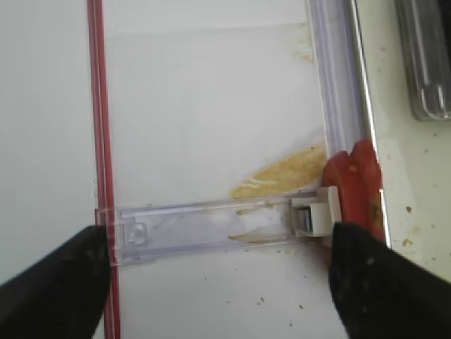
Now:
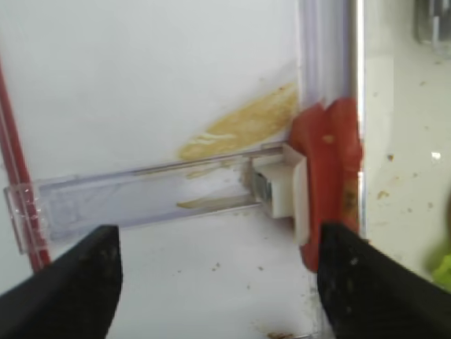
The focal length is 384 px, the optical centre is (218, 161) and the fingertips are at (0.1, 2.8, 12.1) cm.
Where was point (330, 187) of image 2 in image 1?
[358, 206]
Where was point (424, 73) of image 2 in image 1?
[425, 143]
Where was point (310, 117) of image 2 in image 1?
[338, 157]
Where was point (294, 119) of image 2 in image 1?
[325, 167]
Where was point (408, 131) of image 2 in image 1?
[420, 188]
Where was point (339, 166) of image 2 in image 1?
[365, 187]
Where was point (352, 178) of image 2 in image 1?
[376, 194]
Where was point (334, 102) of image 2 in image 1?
[356, 144]
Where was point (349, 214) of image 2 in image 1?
[375, 223]
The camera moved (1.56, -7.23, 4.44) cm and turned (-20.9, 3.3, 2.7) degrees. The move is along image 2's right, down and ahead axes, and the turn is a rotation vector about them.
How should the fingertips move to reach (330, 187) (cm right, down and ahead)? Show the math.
Same point in image 1: (358, 206)
Lens distortion: small
With the camera's turn undone = (358, 206) rotated by (20.9, -3.3, -2.7) degrees = (335, 58)
Disparity in y = 58 - 187 = -129 px
Pixels from centre = 58 - 161 = -103 px
Depth = (focal length × move down - pixels from centre × move ahead) / disparity = (384 × (-7.23) - (-103) × 4.44) / (-129) = (-2776.32 - (-457.32)) / (-129) = -2319 / (-129) = 18.0 cm
Right of the camera = (x - centre x) × depth / focal length = (330 - 218) × 18.0 / 384 = 5.2 cm
Down from the camera = (y - centre y) × depth / focal length = (187 - 161) × 18.0 / 384 = 1.2 cm
From the fingertips = (right, down, depth) - fingertips = (5.2, 1.2, 18.0) - (0.1, 2.8, 12.1) = (5.1, -1.6, 5.9) cm
Between the fingers? no
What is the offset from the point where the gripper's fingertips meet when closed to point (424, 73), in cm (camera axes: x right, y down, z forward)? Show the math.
Same point in image 1: (425, 143)
Lens distortion: small
With the camera's turn undone = (425, 143) rotated by (20.9, -3.3, -2.7) degrees = (410, -14)
Disparity in y = -14 - 73 = -87 px
Pixels from centre = -14 - 161 = -175 px
Depth = (focal length × move down - pixels from centre × move ahead) / disparity = (384 × (-7.23) - (-175) × 4.44) / (-87) = (-2776.32 - (-777)) / (-87) = -1999.32 / (-87) = 23.0 cm
Right of the camera ≈ 12.2 cm
Down from the camera ≈ -5.2 cm
From the fingertips = (right, down, depth) - fingertips = (12.2, -5.2, 23.0) - (0.1, 2.8, 12.1) = (12.1, -8.0, 10.9) cm
Between the fingers? no
